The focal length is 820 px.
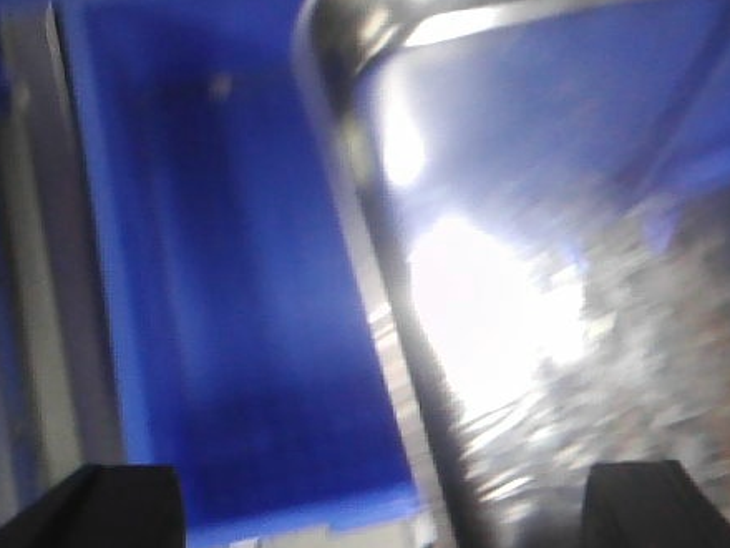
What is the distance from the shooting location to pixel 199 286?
0.76 meters

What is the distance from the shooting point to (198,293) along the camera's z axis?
75.7cm

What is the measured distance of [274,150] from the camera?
0.81 meters

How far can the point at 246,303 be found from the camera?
755 mm

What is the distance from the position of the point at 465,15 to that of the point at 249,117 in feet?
1.97

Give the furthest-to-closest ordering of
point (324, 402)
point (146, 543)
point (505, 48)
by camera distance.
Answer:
point (324, 402), point (505, 48), point (146, 543)

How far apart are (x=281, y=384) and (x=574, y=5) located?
20.84 inches

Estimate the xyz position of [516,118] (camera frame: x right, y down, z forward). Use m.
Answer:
(0.051, -0.053, 0.277)

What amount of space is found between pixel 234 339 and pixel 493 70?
1.722 feet

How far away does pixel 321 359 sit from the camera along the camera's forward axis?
2.399 ft

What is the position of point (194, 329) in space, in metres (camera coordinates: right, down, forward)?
(-0.154, 0.050, 0.742)

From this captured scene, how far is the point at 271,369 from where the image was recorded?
2.395 ft

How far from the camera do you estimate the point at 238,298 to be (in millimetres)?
758

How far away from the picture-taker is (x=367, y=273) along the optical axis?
0.603 ft

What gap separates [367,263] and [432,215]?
0.10 m

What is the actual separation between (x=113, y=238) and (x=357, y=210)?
33.7cm

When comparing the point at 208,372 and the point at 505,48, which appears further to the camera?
the point at 208,372

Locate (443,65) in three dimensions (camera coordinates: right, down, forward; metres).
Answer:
(0.024, -0.063, 0.249)

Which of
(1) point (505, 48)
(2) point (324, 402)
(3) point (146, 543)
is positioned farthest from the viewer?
(2) point (324, 402)

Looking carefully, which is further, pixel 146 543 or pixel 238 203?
pixel 238 203

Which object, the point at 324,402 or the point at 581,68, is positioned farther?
the point at 324,402

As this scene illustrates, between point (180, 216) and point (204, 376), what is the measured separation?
159 mm

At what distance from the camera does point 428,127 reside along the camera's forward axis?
0.27 meters
